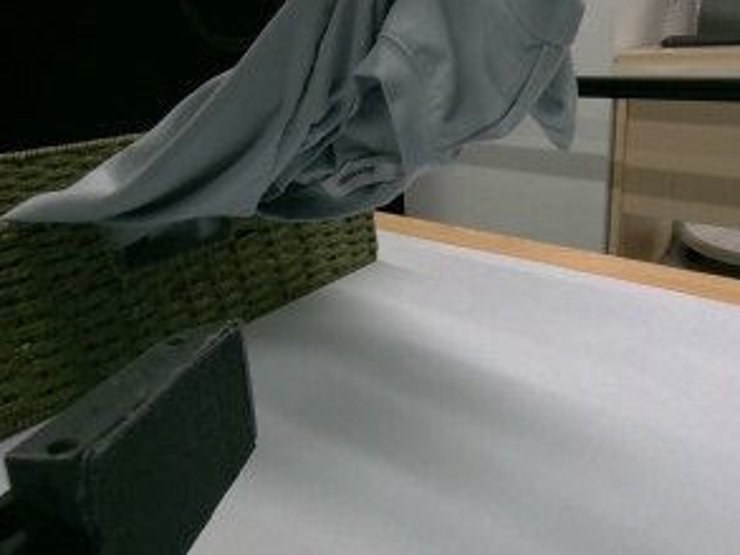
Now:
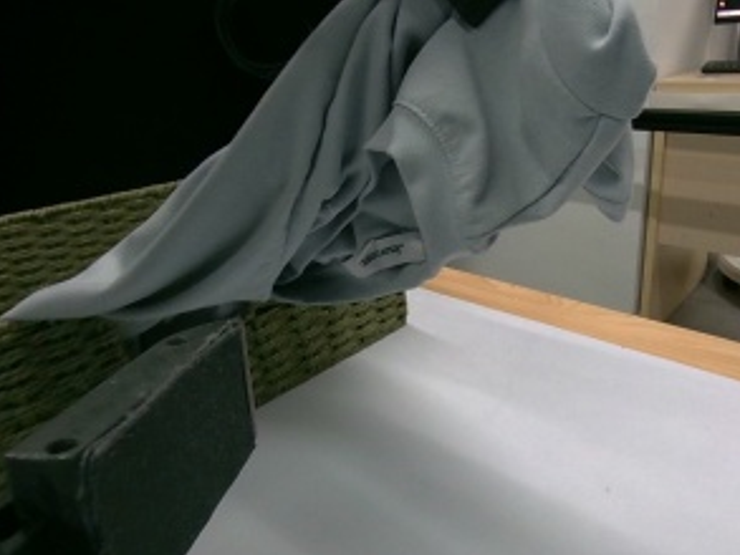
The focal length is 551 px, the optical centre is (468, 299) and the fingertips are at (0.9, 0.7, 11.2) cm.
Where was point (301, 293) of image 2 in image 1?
[282, 211]
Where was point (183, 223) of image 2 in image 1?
[185, 137]
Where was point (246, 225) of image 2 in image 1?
[243, 142]
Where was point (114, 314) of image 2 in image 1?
[108, 221]
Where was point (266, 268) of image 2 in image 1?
[255, 184]
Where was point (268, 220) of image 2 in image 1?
[264, 138]
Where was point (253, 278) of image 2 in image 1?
[242, 193]
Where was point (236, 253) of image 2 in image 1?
[229, 169]
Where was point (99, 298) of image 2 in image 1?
[95, 206]
